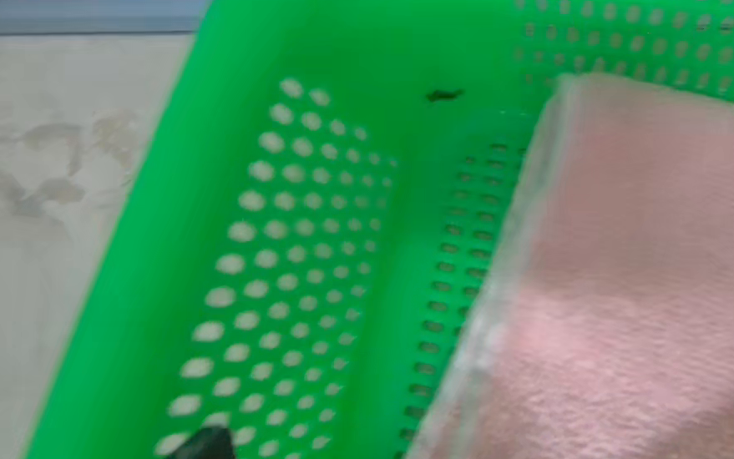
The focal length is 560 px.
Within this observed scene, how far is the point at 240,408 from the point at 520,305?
3.27 inches

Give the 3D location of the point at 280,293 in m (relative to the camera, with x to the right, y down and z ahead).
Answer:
(-0.021, 0.015, 0.164)

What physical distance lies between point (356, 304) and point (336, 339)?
0.01m

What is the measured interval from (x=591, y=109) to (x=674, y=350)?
0.249ft

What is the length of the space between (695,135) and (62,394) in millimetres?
175

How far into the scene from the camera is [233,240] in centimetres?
14.4

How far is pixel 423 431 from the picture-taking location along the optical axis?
0.18 metres

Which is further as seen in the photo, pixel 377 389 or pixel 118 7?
pixel 118 7

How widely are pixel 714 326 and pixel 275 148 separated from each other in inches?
5.50

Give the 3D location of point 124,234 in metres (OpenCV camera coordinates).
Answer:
(-0.048, 0.000, 0.135)

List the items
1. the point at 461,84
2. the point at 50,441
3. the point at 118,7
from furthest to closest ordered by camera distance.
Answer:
the point at 118,7
the point at 461,84
the point at 50,441

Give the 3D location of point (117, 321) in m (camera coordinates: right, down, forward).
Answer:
(-0.047, 0.016, 0.132)

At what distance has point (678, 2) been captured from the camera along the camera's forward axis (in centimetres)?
14.4

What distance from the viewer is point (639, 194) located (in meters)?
0.17

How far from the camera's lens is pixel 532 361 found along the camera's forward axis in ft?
0.58

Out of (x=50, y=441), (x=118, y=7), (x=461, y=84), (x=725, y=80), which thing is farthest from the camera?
(x=118, y=7)

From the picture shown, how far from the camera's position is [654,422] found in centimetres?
16.4

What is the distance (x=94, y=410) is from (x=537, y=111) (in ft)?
0.51

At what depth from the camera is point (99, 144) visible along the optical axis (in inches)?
10.43

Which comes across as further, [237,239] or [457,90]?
[457,90]

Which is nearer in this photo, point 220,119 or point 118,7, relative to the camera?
point 220,119

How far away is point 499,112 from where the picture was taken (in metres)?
0.21

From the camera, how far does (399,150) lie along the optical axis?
0.668 ft
